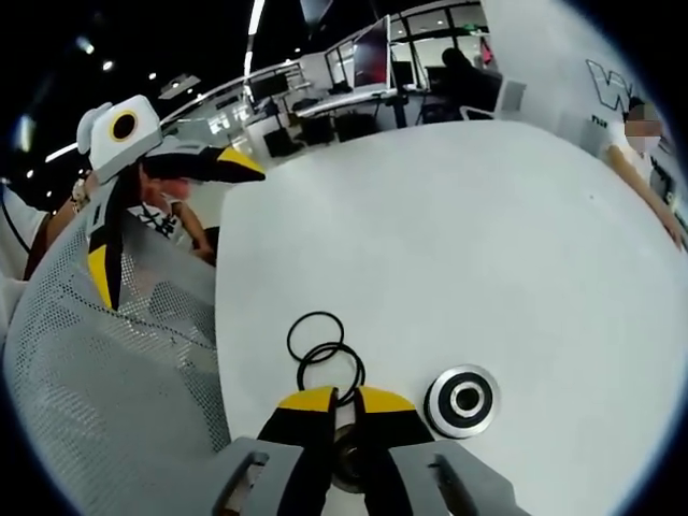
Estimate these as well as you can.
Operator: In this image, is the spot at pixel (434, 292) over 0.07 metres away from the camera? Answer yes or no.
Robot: yes
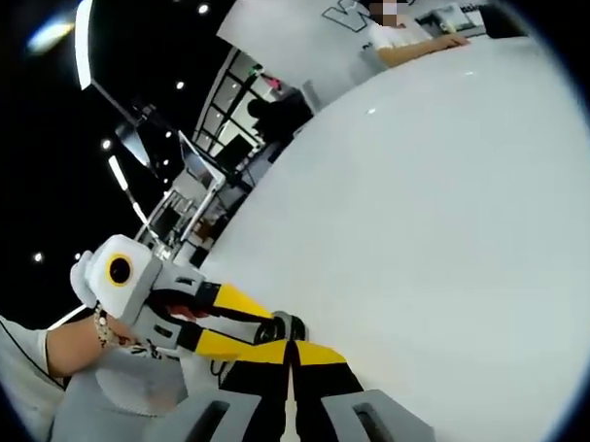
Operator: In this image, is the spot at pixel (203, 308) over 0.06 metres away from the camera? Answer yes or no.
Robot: yes
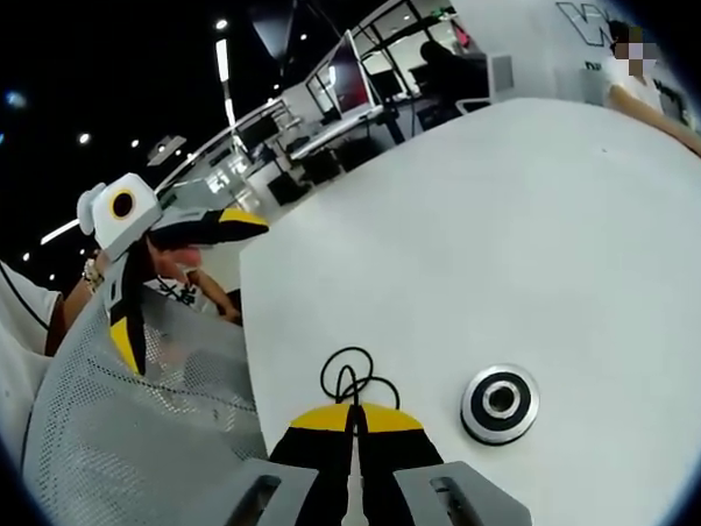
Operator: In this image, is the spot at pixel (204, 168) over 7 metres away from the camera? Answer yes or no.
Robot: no
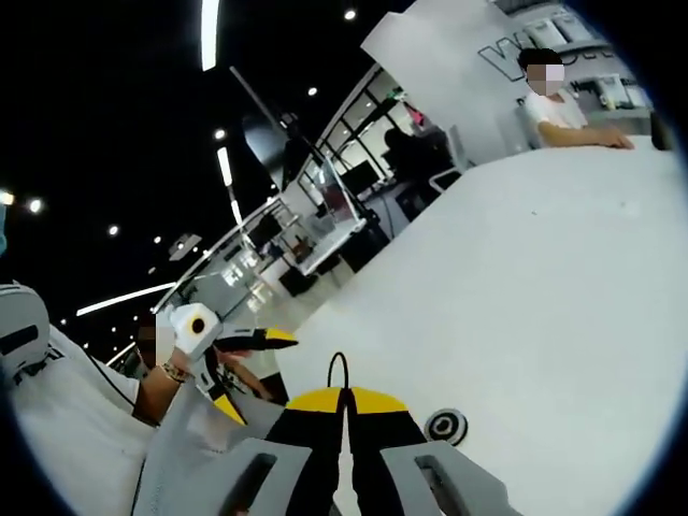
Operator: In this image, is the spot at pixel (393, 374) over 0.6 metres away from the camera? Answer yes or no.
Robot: no
